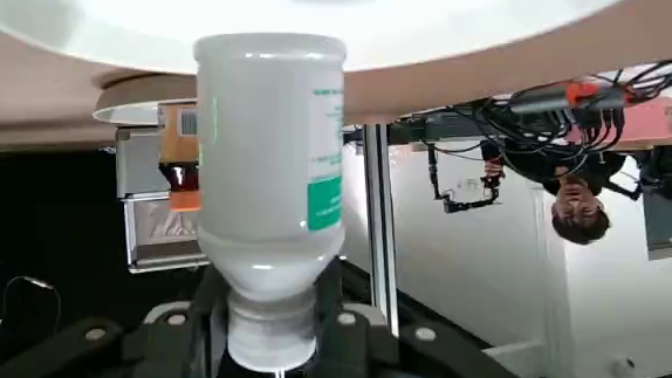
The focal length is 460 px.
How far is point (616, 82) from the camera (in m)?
0.530
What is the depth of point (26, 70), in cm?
28.0
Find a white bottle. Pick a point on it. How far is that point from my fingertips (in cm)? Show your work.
Where the fingertips would meet: pixel (275, 281), depth ≈ 15.6 cm
White bottle: pixel (269, 229), depth ≈ 11.9 cm
Ahead = object depth − fingertip depth = 11.9 − 15.6 = -3.7 cm
Right of the fingertips ≈ 0.0 cm
Down from the fingertips ≈ -2.5 cm
Total distance = √(ahead² + right² + down²) = √((-3.7)² + 0.0² + (-2.5)²) = 4.5 cm
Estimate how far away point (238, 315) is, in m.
0.132
